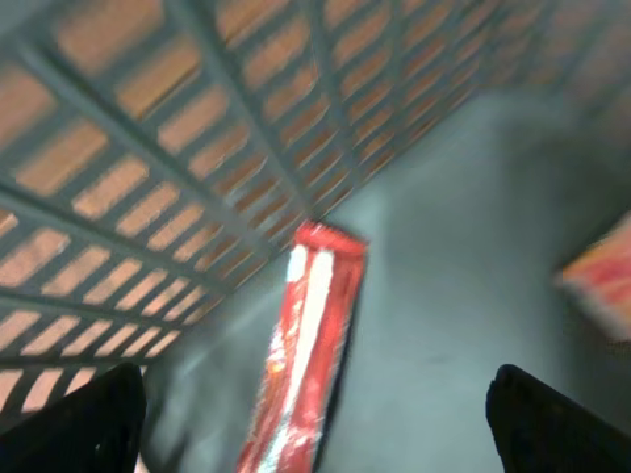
More than 54 centimetres between the camera and point x=594, y=206?
No

What's the z-distance of point x=86, y=331 from the camera (centimeters)? No need to be exact.
Somewhere near 20 centimetres.

Q: distance between point x=366, y=185 and point x=86, y=331 (centimeters)? No need to be exact.
It's about 19 centimetres.

How far back from the lens is point x=200, y=267 (centimeters)? No need to be exact.
Depth: 23 centimetres.

